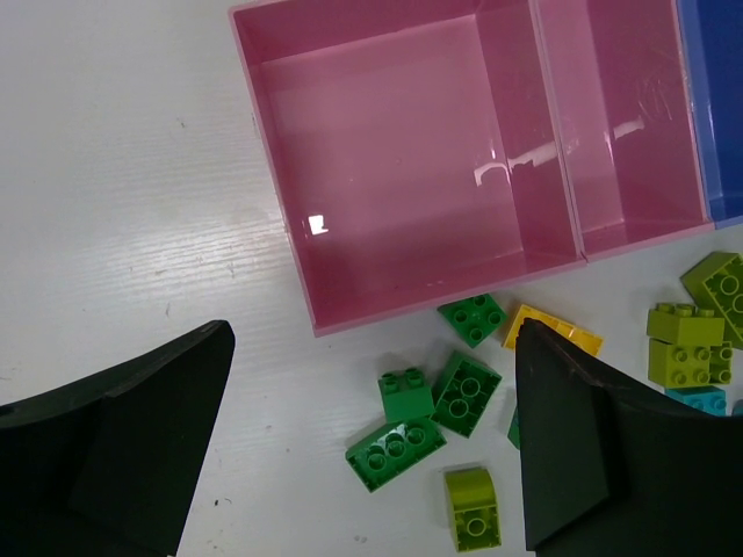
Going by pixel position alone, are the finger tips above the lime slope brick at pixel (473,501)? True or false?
true
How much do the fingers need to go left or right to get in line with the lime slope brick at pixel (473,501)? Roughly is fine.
right by 3 inches
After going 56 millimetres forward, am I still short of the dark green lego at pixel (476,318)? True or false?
true
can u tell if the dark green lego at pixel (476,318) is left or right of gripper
right
